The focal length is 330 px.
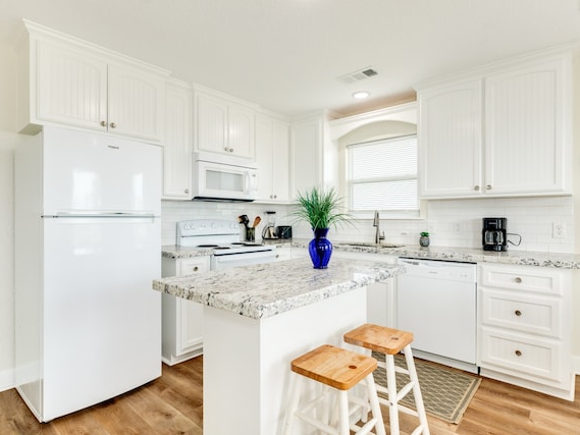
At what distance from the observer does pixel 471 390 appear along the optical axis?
232 cm

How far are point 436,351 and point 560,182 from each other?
1.57 m

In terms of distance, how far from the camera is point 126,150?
228 centimetres

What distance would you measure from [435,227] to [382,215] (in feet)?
1.98

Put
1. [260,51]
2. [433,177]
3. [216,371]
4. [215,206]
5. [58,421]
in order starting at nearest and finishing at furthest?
[216,371] < [58,421] < [260,51] < [433,177] < [215,206]

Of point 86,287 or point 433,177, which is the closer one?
point 86,287

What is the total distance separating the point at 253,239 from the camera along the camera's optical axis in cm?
391

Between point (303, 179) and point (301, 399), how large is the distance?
9.29 feet

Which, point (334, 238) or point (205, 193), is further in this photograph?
point (334, 238)

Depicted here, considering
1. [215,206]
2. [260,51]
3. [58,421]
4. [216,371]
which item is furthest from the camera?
[215,206]

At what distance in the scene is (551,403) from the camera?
85.1 inches

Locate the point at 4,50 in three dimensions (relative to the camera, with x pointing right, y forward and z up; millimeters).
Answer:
(-2032, 2378, 1190)

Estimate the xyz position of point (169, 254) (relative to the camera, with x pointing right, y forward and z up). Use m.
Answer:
(-0.97, 2.71, -0.30)

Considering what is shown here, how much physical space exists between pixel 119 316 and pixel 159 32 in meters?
1.91

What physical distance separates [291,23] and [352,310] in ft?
5.93

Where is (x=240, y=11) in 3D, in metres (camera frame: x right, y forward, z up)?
(-0.30, 2.02, 1.24)

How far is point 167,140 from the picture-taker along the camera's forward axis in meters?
2.99

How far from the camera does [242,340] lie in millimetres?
1301

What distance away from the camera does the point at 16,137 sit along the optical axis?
2440mm

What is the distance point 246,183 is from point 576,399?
3.12 m

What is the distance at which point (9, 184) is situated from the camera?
2407 mm

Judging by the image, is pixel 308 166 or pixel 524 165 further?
pixel 308 166

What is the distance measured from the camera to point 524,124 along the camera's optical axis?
256 centimetres
